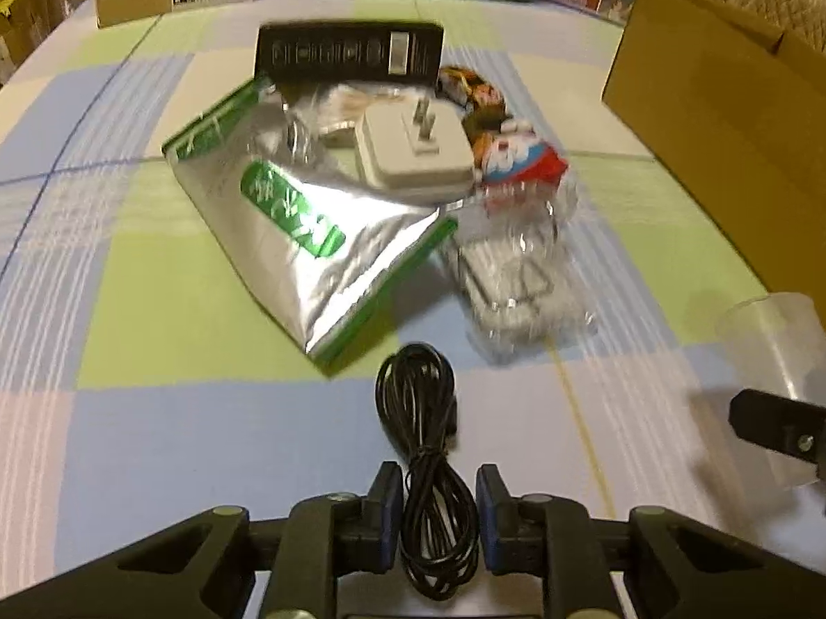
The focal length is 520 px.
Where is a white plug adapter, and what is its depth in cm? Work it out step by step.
Pixel: (414, 150)
Edges: (358, 158), (469, 146)
Apparent span = √((469 − 358)² + (158 − 146)²) = 112 px
Real span ≈ 6.2 cm
Distance = focal length × real span / apparent span = 520 × 6.2 / 112 = 28.8 cm
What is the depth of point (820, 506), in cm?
20.9
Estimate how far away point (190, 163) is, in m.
0.256
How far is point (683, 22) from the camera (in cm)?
29.4
